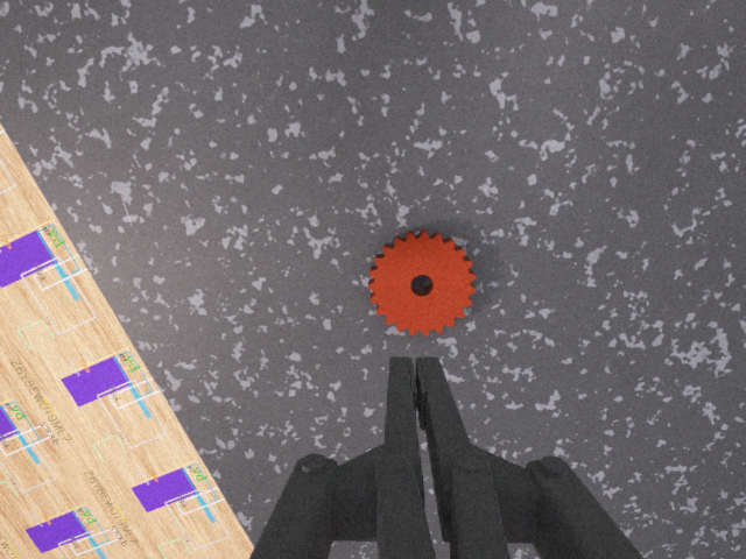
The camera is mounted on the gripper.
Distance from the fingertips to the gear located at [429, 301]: 5 inches.
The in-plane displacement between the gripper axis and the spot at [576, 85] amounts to 3 inches to the right and 4 inches up.
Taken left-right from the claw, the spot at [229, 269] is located 4 inches to the left.
